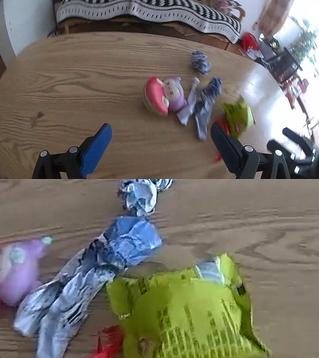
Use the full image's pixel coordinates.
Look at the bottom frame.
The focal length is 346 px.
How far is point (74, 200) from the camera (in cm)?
34.7
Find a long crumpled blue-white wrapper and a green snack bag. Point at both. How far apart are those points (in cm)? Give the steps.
Long crumpled blue-white wrapper: at (89, 283), depth ≈ 23.5 cm
Green snack bag: at (188, 316), depth ≈ 19.0 cm
Gap in the image plane ≈ 7.6 cm
Depth gap = 23.5 - 19.0 = 4.5 cm
Straight-line distance = sqrt(gap in the image plane^2 + depth gap^2) = sqrt(7.6^2 + 4.5^2) = 8.8 cm
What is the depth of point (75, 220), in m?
0.32
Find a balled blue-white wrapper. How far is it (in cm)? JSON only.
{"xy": [150, 184], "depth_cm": 28.6}
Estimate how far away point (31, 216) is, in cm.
34.1
